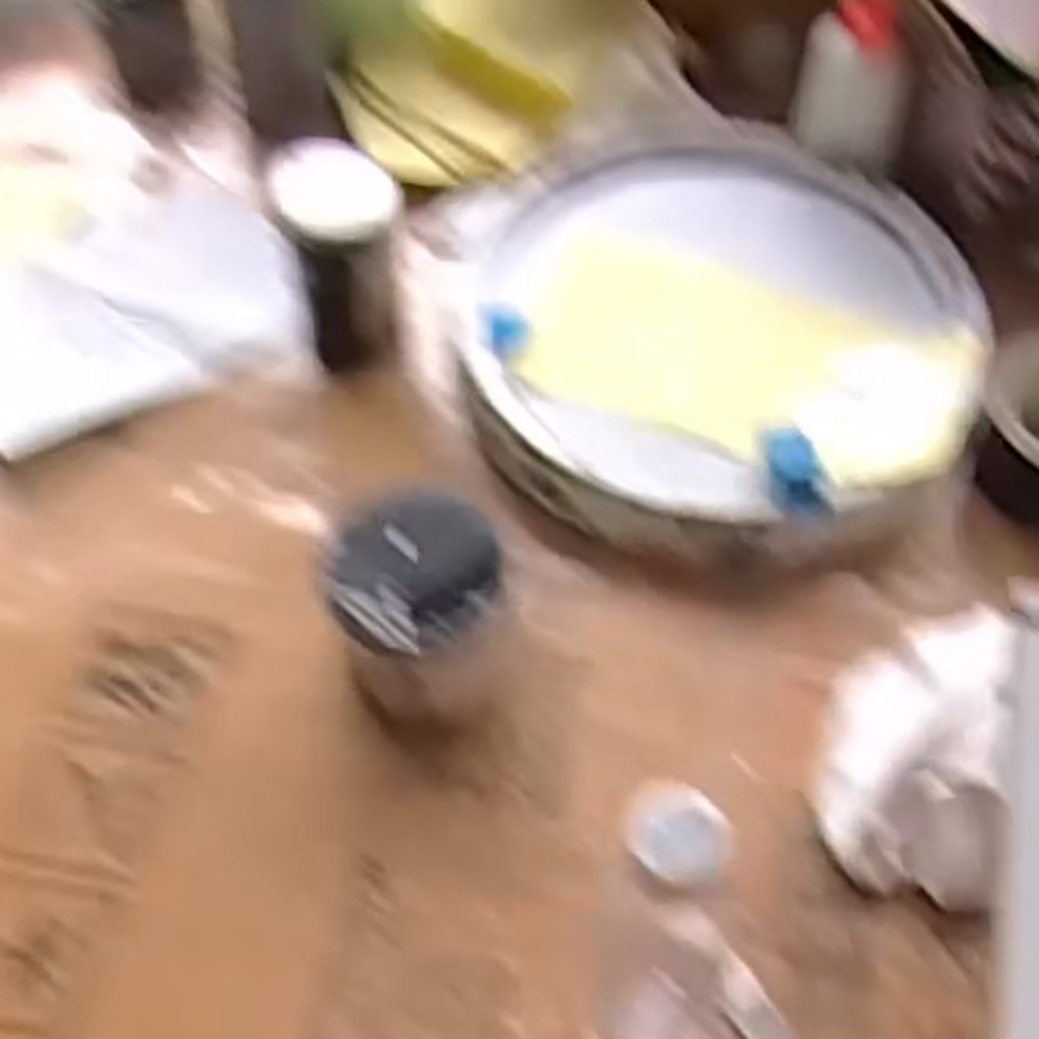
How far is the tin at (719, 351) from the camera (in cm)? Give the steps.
Opposite edges: (453, 341), (991, 337)
Actual size ≈ 30.6 cm
Size in the image = sqrt((991 - 453)^2 + (341 - 337)^2) = 538 px
Focal length ≈ 1370 px
Depth = focal length * actual size / size in the image = 1370 * 30.6 / 538 = 77.9 cm
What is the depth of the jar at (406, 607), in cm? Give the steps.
Opposite edges: (421, 488), (421, 727)
Actual size ≈ 11.0 cm
Size in the image = 727 - 488 = 239 px
Depth = focal length * actual size / size in the image = 1370 * 11.0 / 239 = 63.1 cm
